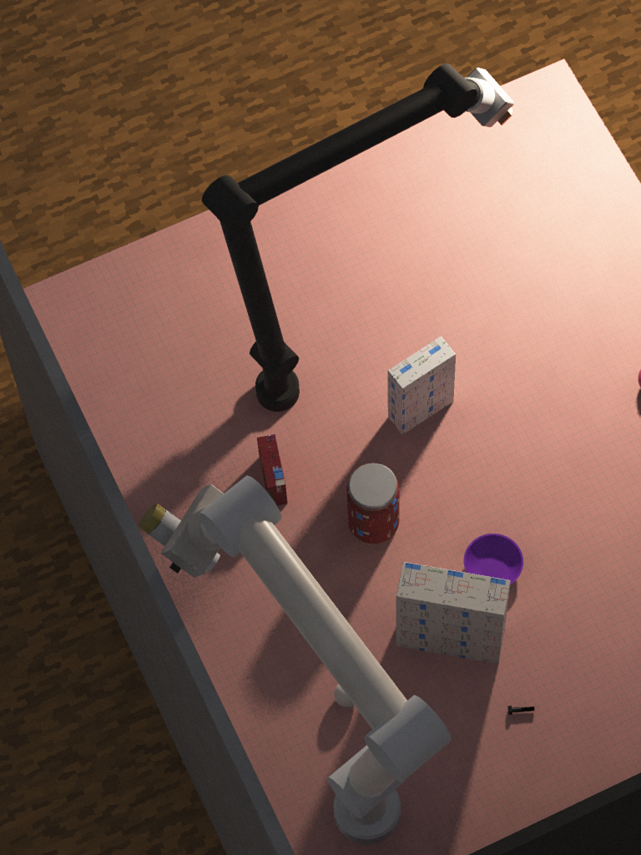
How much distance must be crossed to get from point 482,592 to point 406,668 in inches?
9.51

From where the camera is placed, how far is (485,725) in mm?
3718

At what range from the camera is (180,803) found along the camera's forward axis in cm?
430.4

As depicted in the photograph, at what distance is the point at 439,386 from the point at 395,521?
0.22 meters

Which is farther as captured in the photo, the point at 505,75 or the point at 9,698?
the point at 505,75

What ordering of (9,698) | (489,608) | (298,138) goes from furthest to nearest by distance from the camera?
1. (298,138)
2. (9,698)
3. (489,608)

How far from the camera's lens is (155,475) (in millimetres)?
3903

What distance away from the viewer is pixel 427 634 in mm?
3699

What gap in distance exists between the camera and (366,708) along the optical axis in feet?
10.28

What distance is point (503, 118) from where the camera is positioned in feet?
12.02

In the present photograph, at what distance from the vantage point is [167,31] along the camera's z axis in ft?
16.30

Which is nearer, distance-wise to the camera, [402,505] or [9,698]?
[402,505]

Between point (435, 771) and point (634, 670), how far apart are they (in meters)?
0.34

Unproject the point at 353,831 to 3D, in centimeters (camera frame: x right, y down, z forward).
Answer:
(4.8, 58.7, 362.1)

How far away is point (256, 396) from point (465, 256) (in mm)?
419

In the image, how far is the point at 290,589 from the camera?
321.2 cm

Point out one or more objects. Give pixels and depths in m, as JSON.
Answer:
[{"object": "jar", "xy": [373, 503], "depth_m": 3.718}]

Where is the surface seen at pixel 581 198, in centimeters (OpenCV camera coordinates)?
(42.8, -37.6, 409.0)
